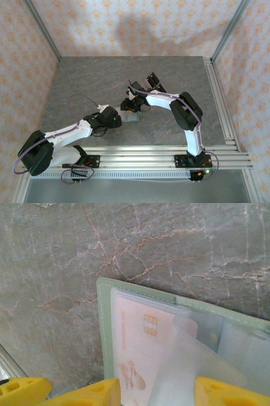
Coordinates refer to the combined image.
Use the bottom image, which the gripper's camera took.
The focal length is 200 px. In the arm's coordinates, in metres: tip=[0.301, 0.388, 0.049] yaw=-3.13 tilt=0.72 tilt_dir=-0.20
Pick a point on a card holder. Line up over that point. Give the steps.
Card holder: pixel (104, 324)
Spot straight below the gripper: (174, 372)
Offset right in the picture ≈ -0.061 m
Offset up in the picture ≈ 0.012 m
Picture right, in the arm's axes = (cos(yaw), sin(yaw)) = (cos(-3.13), sin(-3.13)) = (-1.000, -0.012)
Picture up, in the arm's axes = (-sin(yaw), cos(yaw)) = (0.012, -1.000)
Move = offset right * picture right + offset up * picture up = -0.061 * (-1.000, -0.012) + 0.012 * (0.012, -1.000) = (0.061, -0.011) m
New position = tip + move = (0.301, 0.388) + (0.061, -0.011) = (0.362, 0.377) m
Length of the move = sqrt(0.061^2 + (-0.011)^2) = 0.062 m
Lined up to begin with (within 0.02 m)? 0.062 >= 0.02, so no
